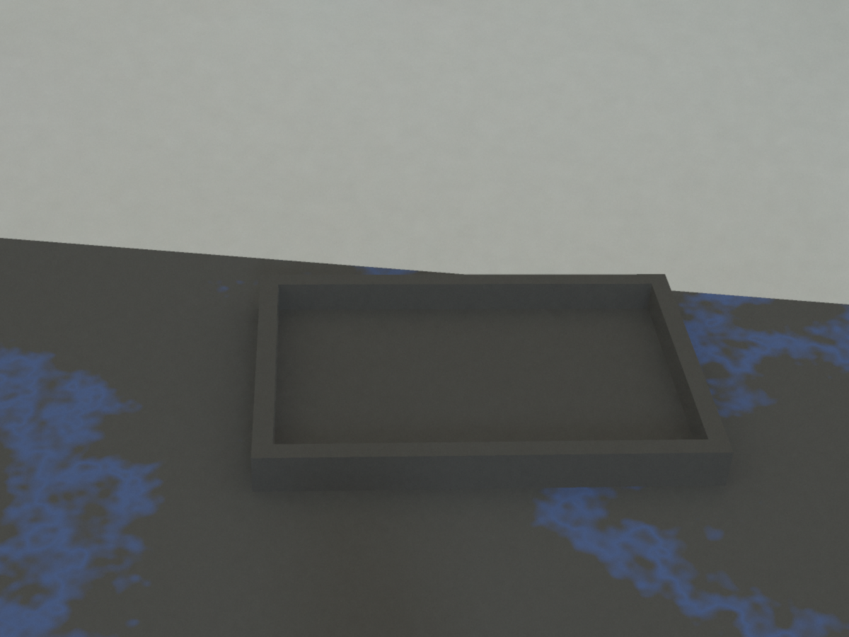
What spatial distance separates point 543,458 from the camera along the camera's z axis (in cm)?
49.4

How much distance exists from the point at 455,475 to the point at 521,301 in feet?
0.381

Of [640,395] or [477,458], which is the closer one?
[477,458]

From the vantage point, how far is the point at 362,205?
250.9 cm

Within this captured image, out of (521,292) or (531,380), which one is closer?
(531,380)

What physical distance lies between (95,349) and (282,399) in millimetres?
85

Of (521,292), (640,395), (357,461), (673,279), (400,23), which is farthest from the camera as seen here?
(400,23)

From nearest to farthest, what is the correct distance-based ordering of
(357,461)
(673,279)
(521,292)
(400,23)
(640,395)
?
(357,461), (640,395), (521,292), (673,279), (400,23)

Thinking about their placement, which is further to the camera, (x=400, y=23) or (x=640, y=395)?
(x=400, y=23)

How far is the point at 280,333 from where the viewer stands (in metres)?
0.568

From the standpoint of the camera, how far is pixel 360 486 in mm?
495

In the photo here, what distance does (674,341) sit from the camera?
0.553 m

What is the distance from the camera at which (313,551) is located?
47.1 centimetres

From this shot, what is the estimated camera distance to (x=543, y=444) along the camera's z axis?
497 mm

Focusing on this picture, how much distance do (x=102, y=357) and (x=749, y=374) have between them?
262mm

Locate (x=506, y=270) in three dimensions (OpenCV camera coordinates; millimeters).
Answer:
(140, -81, 2351)

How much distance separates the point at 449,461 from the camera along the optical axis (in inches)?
19.35

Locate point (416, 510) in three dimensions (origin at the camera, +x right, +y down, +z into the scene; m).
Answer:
(-0.003, 0.068, 0.489)

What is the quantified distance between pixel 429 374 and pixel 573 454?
0.080 metres

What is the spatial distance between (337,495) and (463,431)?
0.188ft

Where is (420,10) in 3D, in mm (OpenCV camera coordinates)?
(-9, -725, 3263)

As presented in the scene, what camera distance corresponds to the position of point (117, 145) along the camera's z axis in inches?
104.61

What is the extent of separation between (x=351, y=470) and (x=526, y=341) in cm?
11.4
